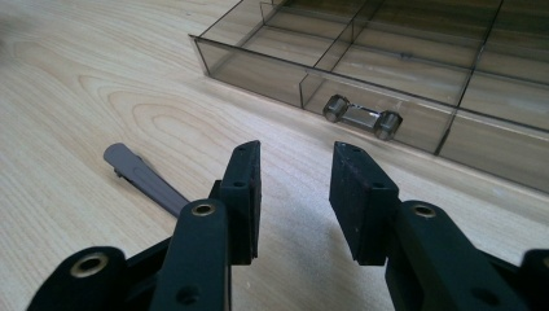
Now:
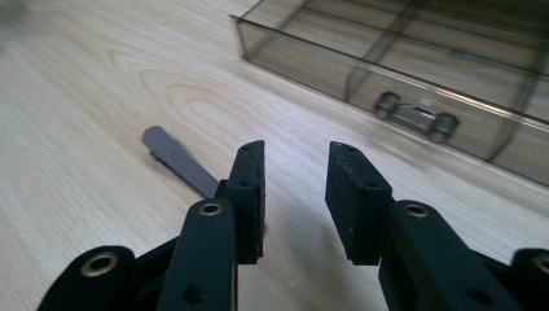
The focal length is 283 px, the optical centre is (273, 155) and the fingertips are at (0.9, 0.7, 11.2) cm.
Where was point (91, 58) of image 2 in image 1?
[61, 85]
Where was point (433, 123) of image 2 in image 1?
[377, 121]
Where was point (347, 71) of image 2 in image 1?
[300, 80]
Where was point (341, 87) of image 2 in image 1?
[297, 95]
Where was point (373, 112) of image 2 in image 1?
[324, 115]
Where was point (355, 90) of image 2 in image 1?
[311, 96]
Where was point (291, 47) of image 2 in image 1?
[252, 61]
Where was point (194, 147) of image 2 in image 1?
[158, 161]
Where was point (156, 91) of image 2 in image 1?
[123, 111]
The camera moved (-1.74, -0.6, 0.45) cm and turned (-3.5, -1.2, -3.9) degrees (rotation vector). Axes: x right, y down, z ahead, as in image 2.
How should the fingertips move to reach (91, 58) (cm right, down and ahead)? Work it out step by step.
In image 1: (61, 85)
Lens distortion: small
With the camera's turn undone = (61, 85) rotated by (3.5, 1.2, 3.9) degrees = (72, 53)
Shift in x = 72 - 91 = -19 px
Pixels from centre = 72 - 273 = -201 px
Depth = (focal length · move right - pixels from centre · move ahead) / shift = (283 · (-1.74) - (-201) · 0.45) / (-19) = (-492.42 - (-90.45)) / (-19) = -401.97 / (-19) = 21.2 cm
Right of the camera ≈ -13.9 cm
Down from the camera ≈ -7.3 cm
Offset = (right, down, depth) - fingertips = (-13.9, -7.3, 21.2) - (0.9, 0.7, 11.2) = (-14.8, -8.0, 10.0) cm
Would the fingertips close on that exact spot? no
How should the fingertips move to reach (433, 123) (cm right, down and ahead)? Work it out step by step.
In image 1: (377, 121)
Lens distortion: small
With the camera's turn undone = (377, 121) rotated by (3.5, 1.2, 3.9) degrees = (387, 110)
Shift in x = 387 - 433 = -46 px
Pixels from centre = 387 - 273 = 114 px
Depth = (focal length · move right - pixels from centre · move ahead) / shift = (283 · (-1.74) - 114 · 0.45) / (-46) = (-492.42 - 51.3) / (-46) = -543.72 / (-46) = 11.8 cm
Right of the camera = (x - centre x) · depth / focal length = (433 - 273) · 11.8 / 283 = 6.7 cm
Down from the camera = (y - centre y) · depth / focal length = (123 - 155) · 11.8 / 283 = -1.3 cm
Offset = (right, down, depth) - fingertips = (6.7, -1.3, 11.8) - (0.9, 0.7, 11.2) = (5.8, -2.0, 0.6) cm
Would the fingertips close on that exact spot? no
